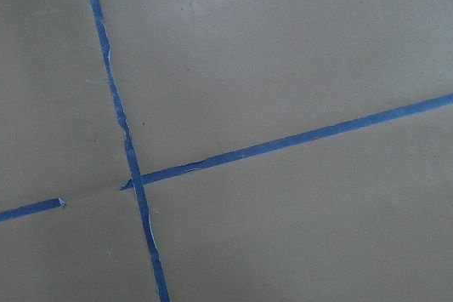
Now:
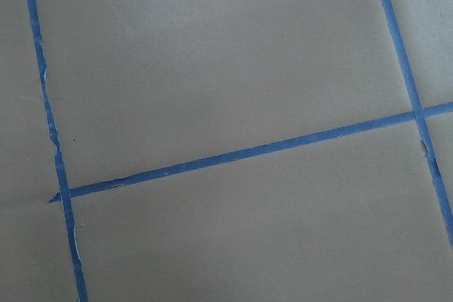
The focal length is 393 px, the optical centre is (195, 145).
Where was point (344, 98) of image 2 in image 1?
[431, 68]
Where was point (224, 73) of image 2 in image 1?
[300, 46]
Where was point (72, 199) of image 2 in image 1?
[145, 185]
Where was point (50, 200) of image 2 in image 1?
[122, 187]
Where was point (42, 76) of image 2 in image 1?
[106, 57]
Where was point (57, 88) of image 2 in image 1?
[122, 69]
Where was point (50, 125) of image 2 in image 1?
[118, 109]
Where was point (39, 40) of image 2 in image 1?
[100, 19]
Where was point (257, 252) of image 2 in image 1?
[343, 235]
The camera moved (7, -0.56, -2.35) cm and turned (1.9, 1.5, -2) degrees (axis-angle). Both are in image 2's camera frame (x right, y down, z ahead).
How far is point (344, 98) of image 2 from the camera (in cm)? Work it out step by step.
In image 1: (431, 68)
Lens distortion: small
Corrected for the turn = (431, 68) rotated by (-1.9, -1.5, 2) degrees = (418, 90)
Parallax in x = 418 - 344 = 74 px
Pixels from centre = 418 - 195 = 223 px
Depth = (focal length · move right - pixels from centre · move ahead) / parallax = (393 · 7 - 223 · (-2.35)) / 74 = (2751 - (-524.05)) / 74 = 3275.05 / 74 = 44.3 cm
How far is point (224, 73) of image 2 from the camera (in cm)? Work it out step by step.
In image 1: (300, 46)
Lens distortion: small
Corrected for the turn = (300, 46) rotated by (-1.9, -1.5, 2) degrees = (291, 64)
Parallax in x = 291 - 224 = 67 px
Pixels from centre = 291 - 195 = 96 px
Depth = (focal length · move right - pixels from centre · move ahead) / parallax = (393 · 7 - 96 · (-2.35)) / 67 = (2751 - (-225.6)) / 67 = 2976.6 / 67 = 44.4 cm
